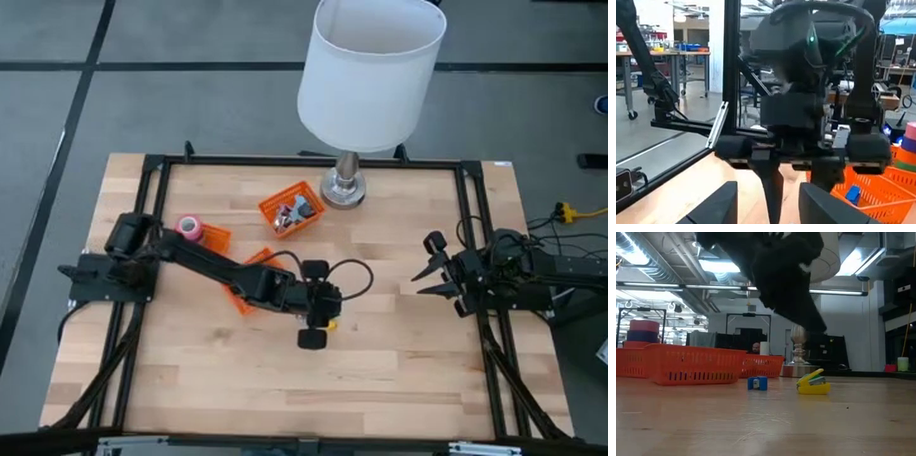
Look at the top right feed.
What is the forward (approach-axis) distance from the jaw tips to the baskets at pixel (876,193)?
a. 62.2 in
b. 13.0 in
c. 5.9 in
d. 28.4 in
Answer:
b
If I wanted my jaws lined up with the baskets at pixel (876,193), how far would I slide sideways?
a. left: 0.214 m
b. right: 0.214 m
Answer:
b
